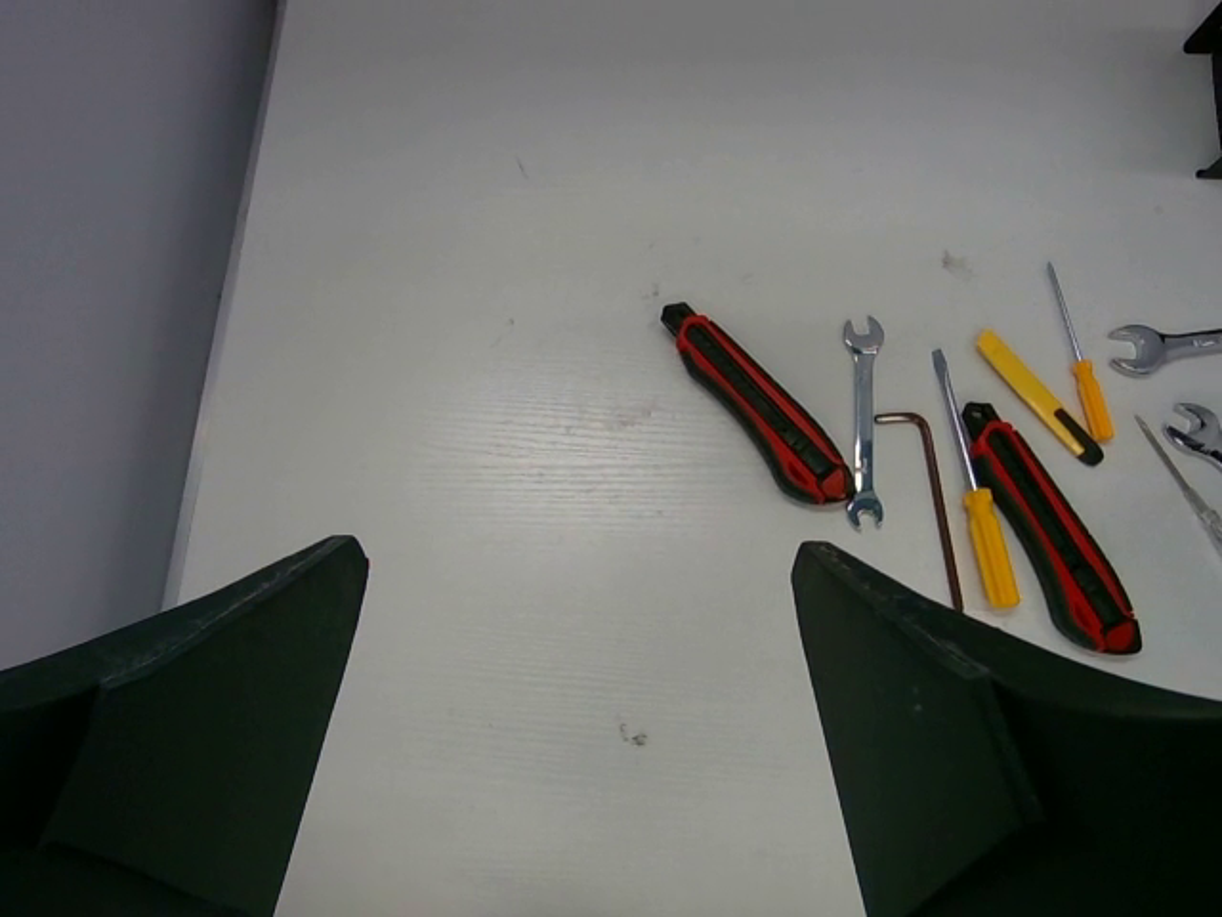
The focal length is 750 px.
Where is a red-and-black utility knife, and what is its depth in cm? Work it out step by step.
Pixel: (808, 467)
Endpoints: (679, 304), (835, 502)
Apparent size = sqrt((835 - 679)^2 + (502 - 304)^2) = 252 px
Actual size ≈ 15.4 cm
Depth = focal length * actual size / apparent size = 750 * 15.4 / 252 = 45.8 cm
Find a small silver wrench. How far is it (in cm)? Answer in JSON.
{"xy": [1198, 440], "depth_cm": 43.8}
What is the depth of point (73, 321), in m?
0.413
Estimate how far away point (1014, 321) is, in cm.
46.4
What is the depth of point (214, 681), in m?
0.095
